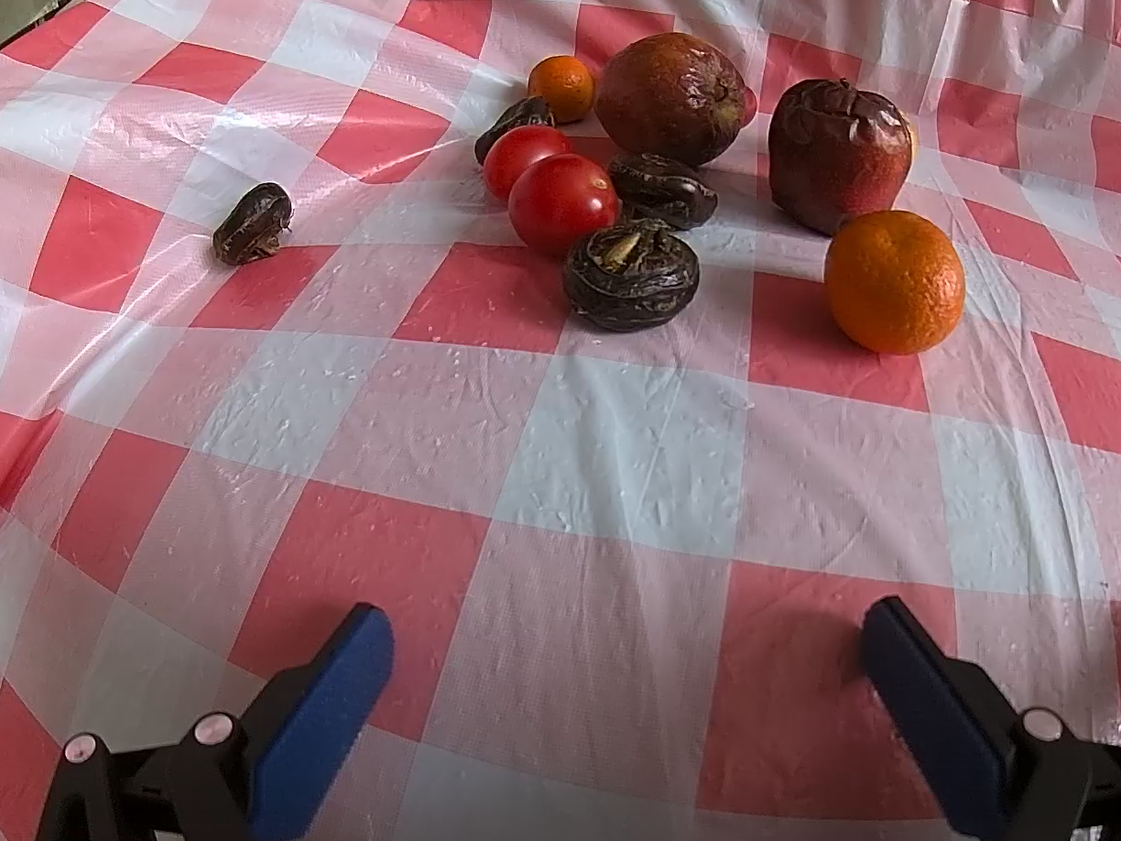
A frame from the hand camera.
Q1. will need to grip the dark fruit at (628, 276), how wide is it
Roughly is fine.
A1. about 4 centimeters

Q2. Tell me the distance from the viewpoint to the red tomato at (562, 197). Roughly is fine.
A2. about 17 centimeters

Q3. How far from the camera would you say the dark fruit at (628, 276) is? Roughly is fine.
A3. about 16 centimeters

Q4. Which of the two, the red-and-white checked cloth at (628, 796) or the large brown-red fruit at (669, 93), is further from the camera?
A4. the large brown-red fruit

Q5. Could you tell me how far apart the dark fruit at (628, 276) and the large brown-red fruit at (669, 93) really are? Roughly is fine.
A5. about 11 centimeters

